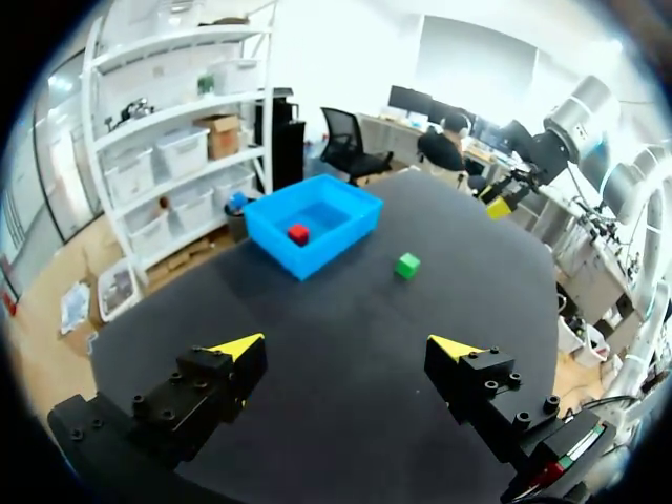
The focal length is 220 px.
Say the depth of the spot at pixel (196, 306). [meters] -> Roughly 0.28 m.
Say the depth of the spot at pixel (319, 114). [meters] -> Roughly 1.97 m.
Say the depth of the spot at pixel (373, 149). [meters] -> Roughly 2.93 m.
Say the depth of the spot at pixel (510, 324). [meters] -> Roughly 0.33 m.
